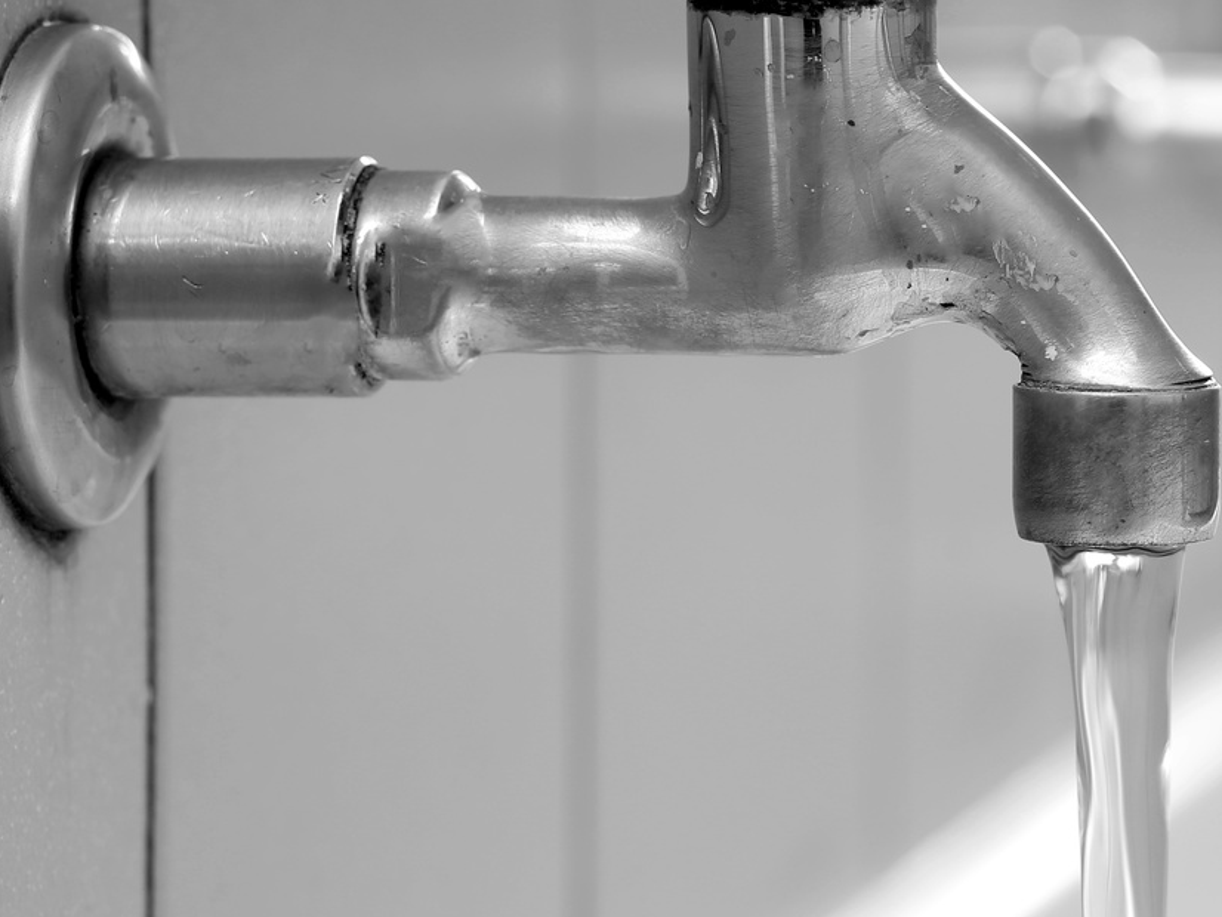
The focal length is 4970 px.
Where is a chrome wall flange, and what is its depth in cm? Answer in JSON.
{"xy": [34, 275], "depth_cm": 58.6}
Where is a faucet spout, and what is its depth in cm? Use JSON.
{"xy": [777, 222], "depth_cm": 57.8}
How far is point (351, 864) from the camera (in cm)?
70.0
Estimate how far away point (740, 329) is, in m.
0.59
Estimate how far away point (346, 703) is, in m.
0.70
